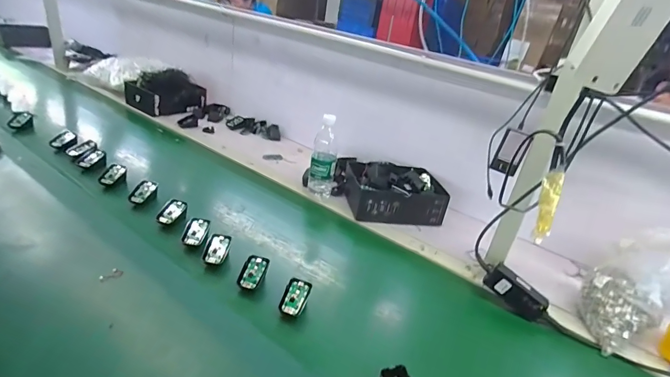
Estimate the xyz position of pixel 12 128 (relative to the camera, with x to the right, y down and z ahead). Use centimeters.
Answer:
(-97.4, -18.1, 114.2)

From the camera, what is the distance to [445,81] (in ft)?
3.824

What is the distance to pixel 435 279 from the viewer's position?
40.89 inches

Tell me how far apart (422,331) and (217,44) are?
4.195 ft

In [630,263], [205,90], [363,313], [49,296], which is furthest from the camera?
[205,90]

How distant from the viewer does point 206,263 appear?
2.432ft

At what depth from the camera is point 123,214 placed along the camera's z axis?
88.8cm

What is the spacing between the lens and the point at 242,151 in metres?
1.249

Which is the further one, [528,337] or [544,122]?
[528,337]

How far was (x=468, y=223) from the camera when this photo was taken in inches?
40.70

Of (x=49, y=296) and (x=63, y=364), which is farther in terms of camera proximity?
(x=49, y=296)

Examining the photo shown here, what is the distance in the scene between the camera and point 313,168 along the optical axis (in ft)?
3.262

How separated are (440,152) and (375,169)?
1.253 feet

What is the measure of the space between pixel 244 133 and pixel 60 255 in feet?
2.556

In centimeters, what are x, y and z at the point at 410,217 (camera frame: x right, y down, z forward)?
(19.3, 7.4, 97.2)

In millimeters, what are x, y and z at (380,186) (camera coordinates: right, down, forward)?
(121, -4, 1015)

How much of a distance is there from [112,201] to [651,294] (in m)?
1.140

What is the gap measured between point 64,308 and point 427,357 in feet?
2.715

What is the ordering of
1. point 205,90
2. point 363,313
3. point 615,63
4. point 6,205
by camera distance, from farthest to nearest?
point 205,90
point 363,313
point 6,205
point 615,63

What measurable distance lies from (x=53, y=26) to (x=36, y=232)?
4.992ft

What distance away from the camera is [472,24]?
4.064 feet

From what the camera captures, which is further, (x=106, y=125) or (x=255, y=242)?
(x=106, y=125)

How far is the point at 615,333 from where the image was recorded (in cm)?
69.5
